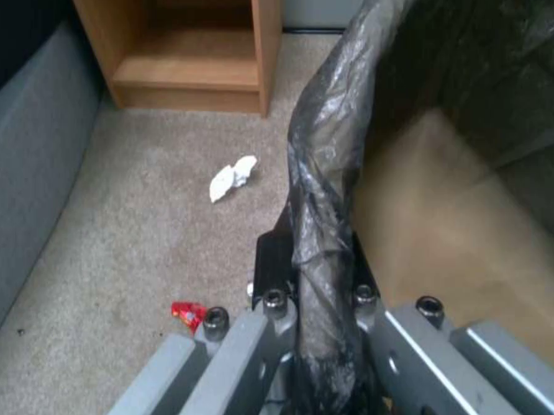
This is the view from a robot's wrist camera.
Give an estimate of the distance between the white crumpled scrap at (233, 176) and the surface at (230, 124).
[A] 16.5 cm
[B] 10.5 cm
[A]
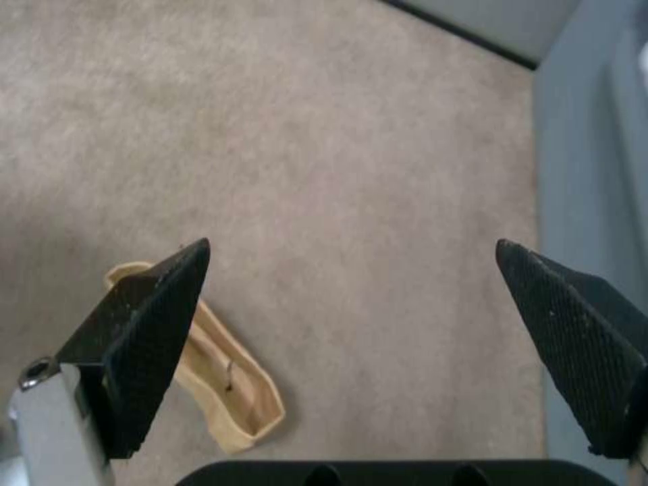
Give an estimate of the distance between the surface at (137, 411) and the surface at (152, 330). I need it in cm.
1.5 cm
